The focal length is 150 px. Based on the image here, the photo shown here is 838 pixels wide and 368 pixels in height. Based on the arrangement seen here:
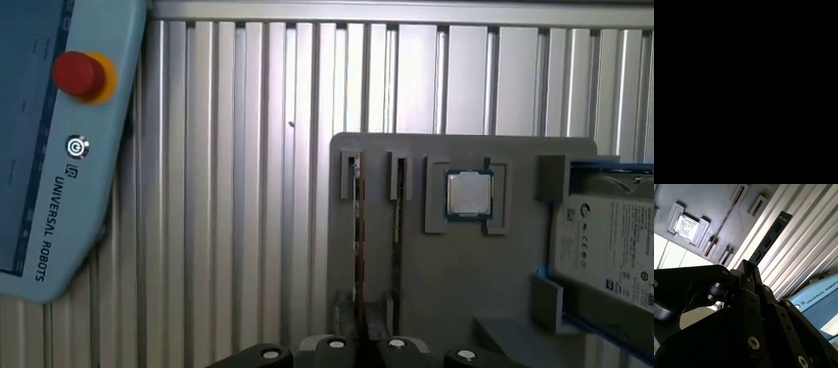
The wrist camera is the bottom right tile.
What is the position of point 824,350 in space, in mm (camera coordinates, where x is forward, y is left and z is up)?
(80, -41, -39)

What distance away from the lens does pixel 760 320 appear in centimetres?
7.7

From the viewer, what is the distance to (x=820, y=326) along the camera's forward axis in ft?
1.313

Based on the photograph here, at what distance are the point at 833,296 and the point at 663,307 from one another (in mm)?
366

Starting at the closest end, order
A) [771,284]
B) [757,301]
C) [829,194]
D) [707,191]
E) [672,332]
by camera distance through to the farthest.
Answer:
[672,332]
[757,301]
[707,191]
[829,194]
[771,284]

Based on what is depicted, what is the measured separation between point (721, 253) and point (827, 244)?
0.722 ft

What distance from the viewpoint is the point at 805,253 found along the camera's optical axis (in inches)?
12.76

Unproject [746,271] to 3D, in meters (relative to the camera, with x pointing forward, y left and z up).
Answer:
(0.132, -0.001, 0.004)

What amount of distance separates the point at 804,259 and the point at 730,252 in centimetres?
16.2

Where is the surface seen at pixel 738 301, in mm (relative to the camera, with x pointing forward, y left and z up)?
(89, 4, -15)

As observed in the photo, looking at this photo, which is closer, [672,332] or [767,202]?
[672,332]

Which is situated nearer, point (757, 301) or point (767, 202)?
point (757, 301)

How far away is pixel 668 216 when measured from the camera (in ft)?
0.853

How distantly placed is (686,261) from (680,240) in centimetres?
4.9

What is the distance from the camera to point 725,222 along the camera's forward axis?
27.6cm

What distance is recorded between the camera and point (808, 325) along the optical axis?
0.100m

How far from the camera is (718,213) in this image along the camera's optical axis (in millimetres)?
268

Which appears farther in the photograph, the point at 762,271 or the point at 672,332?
the point at 762,271

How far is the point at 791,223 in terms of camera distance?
0.291 metres

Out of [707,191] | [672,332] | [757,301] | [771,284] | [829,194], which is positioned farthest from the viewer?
[771,284]

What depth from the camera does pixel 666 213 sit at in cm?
26.1

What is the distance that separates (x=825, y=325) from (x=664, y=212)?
448 millimetres

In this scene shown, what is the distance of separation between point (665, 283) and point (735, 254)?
0.244 m
